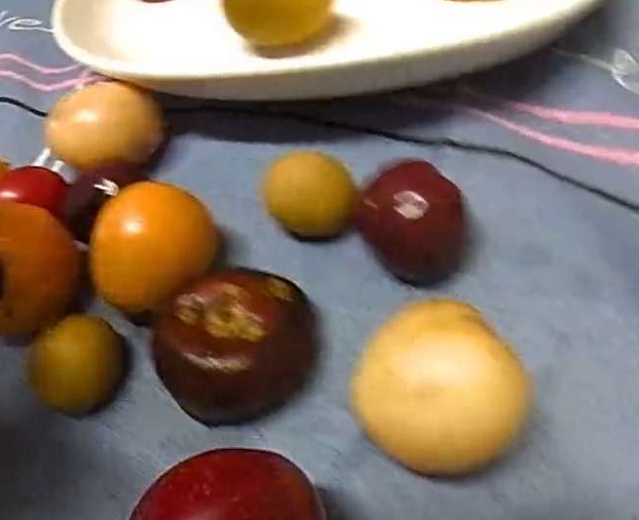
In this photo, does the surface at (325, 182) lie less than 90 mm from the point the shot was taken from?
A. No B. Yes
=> A. No
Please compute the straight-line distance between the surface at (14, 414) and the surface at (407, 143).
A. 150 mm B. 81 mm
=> A. 150 mm
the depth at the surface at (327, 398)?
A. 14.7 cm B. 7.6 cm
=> A. 14.7 cm
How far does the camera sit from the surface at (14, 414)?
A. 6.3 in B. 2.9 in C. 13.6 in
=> A. 6.3 in
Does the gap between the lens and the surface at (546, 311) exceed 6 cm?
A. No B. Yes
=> B. Yes
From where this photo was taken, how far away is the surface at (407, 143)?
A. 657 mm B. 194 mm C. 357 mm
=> B. 194 mm
